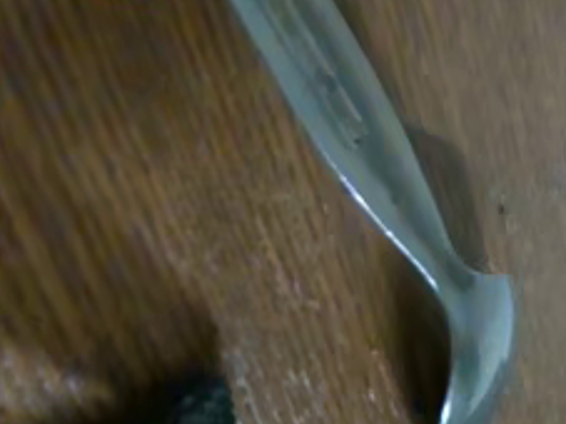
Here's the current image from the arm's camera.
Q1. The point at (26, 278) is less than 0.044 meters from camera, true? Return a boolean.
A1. false

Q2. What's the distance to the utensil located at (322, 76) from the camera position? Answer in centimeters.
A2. Maybe 9.3 centimeters.

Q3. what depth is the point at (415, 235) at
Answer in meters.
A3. Estimated at 0.100 meters.

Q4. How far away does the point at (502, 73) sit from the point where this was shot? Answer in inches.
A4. I'd estimate 4.9 inches.

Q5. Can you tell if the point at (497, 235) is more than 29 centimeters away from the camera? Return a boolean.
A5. false

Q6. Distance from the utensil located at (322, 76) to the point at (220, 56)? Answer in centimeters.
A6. Around 1.2 centimeters.

